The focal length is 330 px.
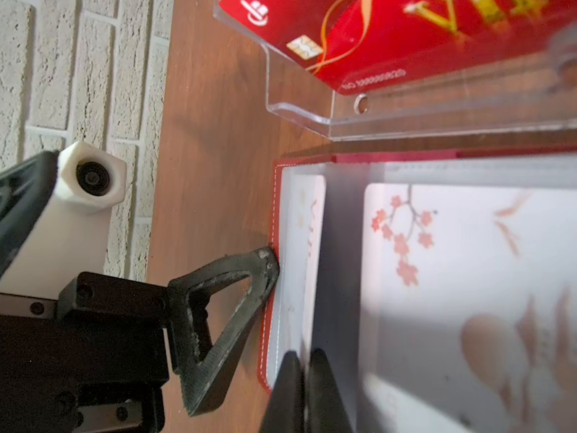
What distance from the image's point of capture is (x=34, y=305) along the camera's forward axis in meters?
0.16

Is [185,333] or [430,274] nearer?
[430,274]

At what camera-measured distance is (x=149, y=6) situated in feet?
1.60

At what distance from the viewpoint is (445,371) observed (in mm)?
73

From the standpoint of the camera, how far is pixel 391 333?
0.278ft

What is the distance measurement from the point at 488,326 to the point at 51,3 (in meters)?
0.59

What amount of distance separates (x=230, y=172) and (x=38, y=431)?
148 mm

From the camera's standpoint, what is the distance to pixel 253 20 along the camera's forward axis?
95 millimetres

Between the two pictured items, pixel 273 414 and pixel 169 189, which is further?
pixel 169 189

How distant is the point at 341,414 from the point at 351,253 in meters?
0.04

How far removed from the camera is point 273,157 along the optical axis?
0.571 ft

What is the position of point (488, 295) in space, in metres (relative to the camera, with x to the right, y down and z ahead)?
(0.040, 0.014, 0.064)

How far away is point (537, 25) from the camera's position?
0.198 feet

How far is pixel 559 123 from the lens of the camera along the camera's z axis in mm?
66

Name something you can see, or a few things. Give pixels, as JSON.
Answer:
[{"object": "clear sleeve", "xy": [343, 251]}]

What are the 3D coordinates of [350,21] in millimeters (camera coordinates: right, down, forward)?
(16, -47, 80)

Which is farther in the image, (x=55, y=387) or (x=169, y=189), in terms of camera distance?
(x=169, y=189)

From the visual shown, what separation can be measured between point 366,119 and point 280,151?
2.42 inches
